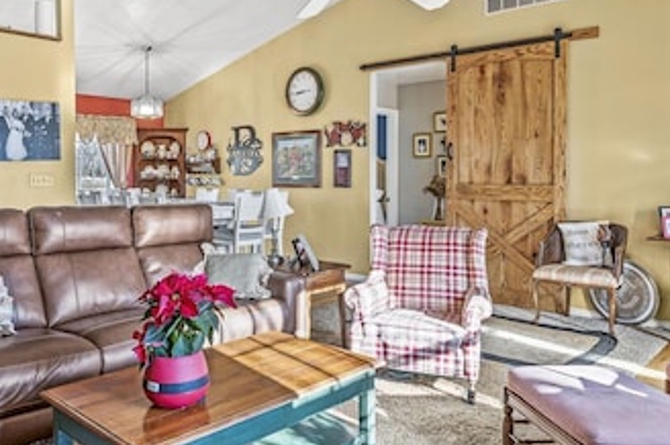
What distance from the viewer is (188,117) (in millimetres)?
8814

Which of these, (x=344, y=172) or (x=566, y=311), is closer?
(x=566, y=311)

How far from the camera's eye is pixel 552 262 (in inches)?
212

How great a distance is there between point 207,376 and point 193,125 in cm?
706

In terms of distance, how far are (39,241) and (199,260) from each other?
1011 mm

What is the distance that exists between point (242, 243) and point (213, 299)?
4.30 m

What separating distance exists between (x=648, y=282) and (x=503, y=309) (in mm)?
1201

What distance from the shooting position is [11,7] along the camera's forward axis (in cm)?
540

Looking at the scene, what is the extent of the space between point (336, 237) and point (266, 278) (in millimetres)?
3556

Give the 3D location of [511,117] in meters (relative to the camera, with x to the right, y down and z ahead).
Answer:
(1.63, -1.00, 5.81)

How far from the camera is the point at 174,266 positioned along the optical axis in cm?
380

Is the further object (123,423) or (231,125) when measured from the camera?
(231,125)

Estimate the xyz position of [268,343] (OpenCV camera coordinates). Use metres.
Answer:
(-0.33, 0.58, 2.94)

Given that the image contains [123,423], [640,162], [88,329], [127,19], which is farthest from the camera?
[127,19]

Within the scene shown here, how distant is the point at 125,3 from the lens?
19.8ft

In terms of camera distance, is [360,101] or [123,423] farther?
[360,101]

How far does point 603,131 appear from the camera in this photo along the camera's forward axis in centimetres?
538

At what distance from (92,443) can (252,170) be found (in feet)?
20.3

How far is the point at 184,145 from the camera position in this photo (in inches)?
351

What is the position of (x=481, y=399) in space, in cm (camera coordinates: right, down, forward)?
(79, 97, 351)

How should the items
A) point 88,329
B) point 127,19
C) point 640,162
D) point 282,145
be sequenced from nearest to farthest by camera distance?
point 88,329, point 640,162, point 127,19, point 282,145

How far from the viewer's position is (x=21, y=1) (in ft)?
17.5

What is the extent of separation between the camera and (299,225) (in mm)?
7646
